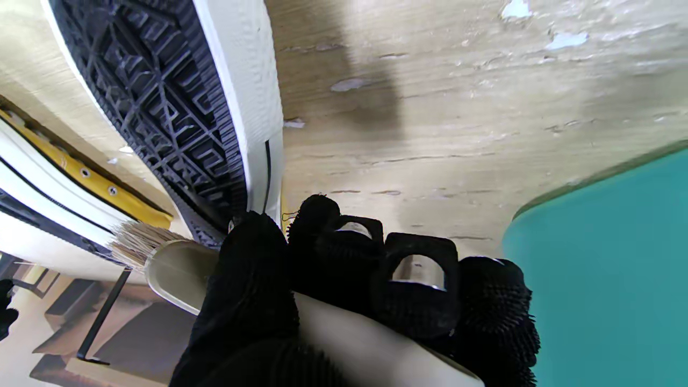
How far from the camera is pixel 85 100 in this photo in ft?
0.606

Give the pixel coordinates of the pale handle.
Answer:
(177, 272)

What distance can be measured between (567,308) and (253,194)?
0.535ft

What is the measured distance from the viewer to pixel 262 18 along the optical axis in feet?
0.300

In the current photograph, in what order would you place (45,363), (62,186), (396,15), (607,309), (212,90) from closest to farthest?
(212,90), (396,15), (607,309), (62,186), (45,363)

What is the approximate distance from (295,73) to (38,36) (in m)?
0.137

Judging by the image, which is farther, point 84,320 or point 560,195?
point 84,320

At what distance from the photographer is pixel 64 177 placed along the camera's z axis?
0.718 feet

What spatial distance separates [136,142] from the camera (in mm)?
130

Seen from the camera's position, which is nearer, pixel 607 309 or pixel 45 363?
pixel 607 309

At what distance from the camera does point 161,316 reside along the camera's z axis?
61.7 centimetres

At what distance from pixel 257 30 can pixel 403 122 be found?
3.50 inches

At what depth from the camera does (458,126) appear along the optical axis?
0.151 m

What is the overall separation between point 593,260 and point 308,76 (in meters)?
0.169

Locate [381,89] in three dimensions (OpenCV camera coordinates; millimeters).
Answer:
(22, -56, 141)

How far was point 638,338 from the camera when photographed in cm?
12.0

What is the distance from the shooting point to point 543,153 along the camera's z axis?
0.156 m

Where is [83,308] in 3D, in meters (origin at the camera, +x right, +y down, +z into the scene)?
(-0.571, 0.232, 0.656)
